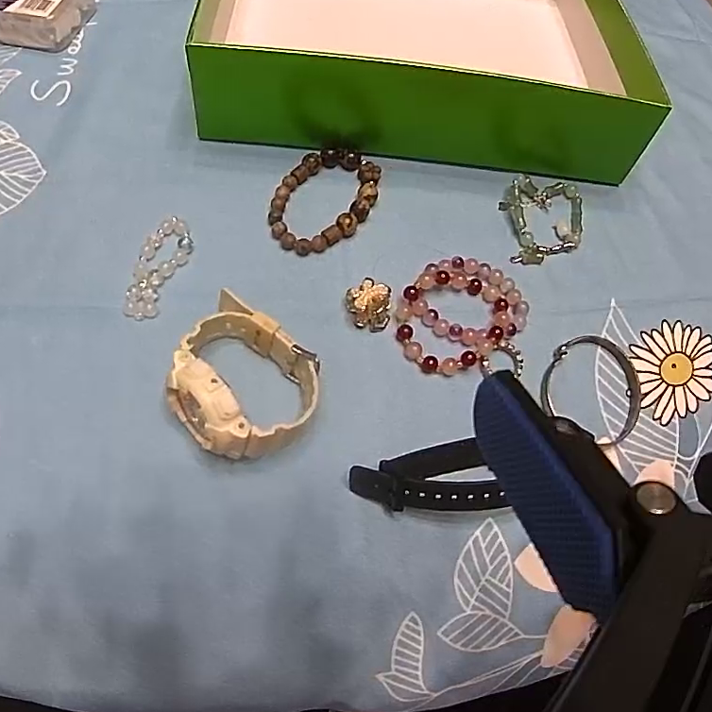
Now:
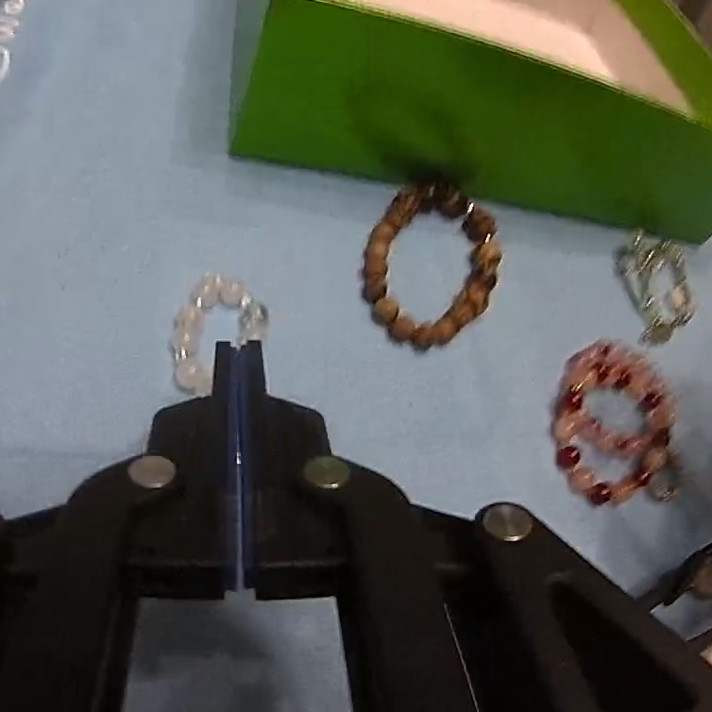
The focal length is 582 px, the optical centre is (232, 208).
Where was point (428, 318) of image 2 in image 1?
[306, 236]
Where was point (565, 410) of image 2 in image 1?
[406, 301]
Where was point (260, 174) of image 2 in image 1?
[219, 150]
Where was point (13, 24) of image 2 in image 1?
[73, 62]
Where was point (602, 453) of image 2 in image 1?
[437, 335]
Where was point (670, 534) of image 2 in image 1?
hidden
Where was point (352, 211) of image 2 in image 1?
[277, 170]
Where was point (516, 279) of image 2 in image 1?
[395, 211]
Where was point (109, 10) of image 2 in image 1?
[136, 46]
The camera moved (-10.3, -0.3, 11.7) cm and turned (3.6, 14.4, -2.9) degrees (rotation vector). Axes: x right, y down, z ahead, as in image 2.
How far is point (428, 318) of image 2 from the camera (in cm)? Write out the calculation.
Match in image 1: (306, 236)
Lens distortion: too large to triangulate
Depth ≈ 18.9 cm
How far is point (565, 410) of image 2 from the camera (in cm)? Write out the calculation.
Match in image 1: (406, 301)
Lens distortion: too large to triangulate
Depth ≈ 16.9 cm
